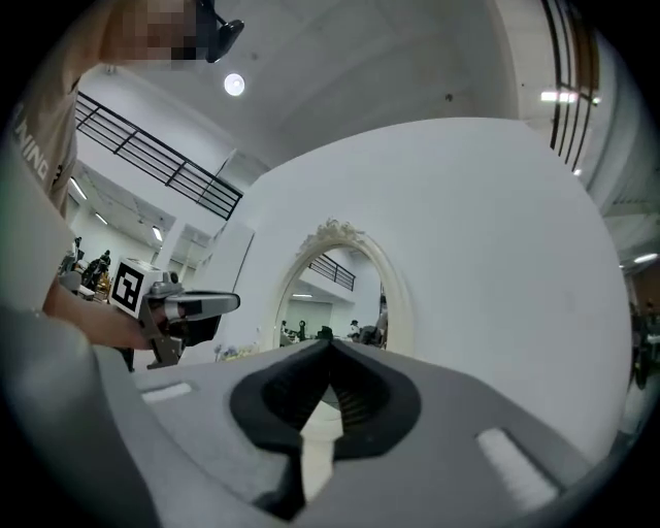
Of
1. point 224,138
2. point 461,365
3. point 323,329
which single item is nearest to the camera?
point 461,365

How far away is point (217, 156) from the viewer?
327.9cm

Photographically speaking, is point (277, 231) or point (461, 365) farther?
point (277, 231)

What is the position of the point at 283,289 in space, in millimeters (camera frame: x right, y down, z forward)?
(-211, 114, 647)

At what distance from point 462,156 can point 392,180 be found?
0.975 feet

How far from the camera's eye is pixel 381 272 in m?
0.408

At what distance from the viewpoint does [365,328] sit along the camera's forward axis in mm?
418

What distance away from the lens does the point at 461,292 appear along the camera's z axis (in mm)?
297

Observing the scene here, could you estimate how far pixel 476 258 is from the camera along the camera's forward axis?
0.984 feet

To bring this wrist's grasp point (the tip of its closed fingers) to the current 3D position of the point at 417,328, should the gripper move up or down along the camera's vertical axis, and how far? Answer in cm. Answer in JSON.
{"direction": "down", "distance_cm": 10.0}

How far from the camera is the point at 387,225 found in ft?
1.635

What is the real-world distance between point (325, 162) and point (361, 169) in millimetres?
466

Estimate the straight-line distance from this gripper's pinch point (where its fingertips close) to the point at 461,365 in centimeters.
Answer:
34.4

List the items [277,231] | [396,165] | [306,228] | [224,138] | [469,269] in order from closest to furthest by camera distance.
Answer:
[469,269], [396,165], [306,228], [277,231], [224,138]

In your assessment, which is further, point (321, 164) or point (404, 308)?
point (321, 164)

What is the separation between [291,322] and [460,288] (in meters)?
0.576

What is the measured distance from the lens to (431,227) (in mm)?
403

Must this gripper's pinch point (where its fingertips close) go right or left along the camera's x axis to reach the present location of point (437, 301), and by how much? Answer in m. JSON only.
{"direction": "right", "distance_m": 0.254}

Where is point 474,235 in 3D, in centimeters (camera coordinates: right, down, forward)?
(36.8, -7.0, 31.9)

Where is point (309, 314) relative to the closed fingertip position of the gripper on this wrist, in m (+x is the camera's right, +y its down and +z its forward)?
(-0.078, 0.139, 0.460)

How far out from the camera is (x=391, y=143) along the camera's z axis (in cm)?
68.4

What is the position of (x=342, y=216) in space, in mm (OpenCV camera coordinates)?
(45, -202, 659)

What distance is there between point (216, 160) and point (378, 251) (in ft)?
17.063

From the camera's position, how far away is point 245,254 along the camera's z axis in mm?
1272

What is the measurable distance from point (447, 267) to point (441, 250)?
2.02 inches

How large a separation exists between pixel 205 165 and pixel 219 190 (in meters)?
0.915

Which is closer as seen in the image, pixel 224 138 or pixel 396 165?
pixel 396 165
